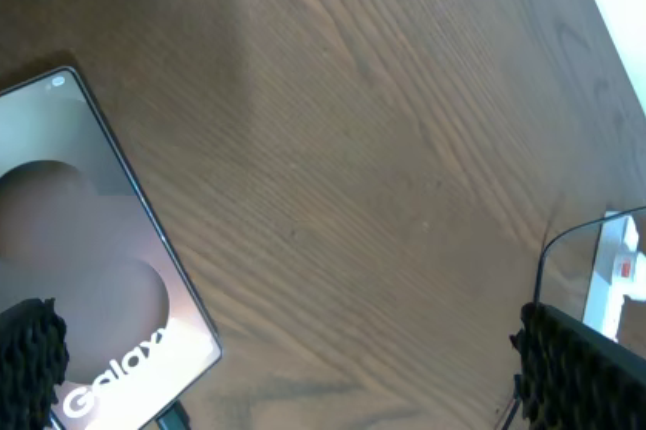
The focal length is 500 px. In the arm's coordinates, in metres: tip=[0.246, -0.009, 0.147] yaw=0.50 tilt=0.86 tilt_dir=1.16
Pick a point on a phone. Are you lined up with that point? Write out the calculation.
Phone: at (5, 178)
Spot straight below the gripper: (50, 239)
Error right in the picture ≈ -0.019 m
Error up in the picture ≈ 0.026 m
Picture right, in the arm's axes = (cos(yaw), sin(yaw)) = (cos(0.50), sin(0.50)) = (0.878, 0.479)
Picture up, in the arm's axes = (-sin(yaw), cos(yaw)) = (-0.479, 0.878)
Move = error right × picture right + error up × picture up = -0.019 × (0.878, 0.479) + 0.026 × (-0.479, 0.878) = (-0.029, 0.014) m
Target = tip + move = (0.246, -0.009) + (-0.029, 0.014) = (0.217, 0.005) m
Length of the move = √((-0.029)² + 0.014²) = 0.032 m
Lined up (within 0.02 m)? 0.032 ≥ 0.02, so no
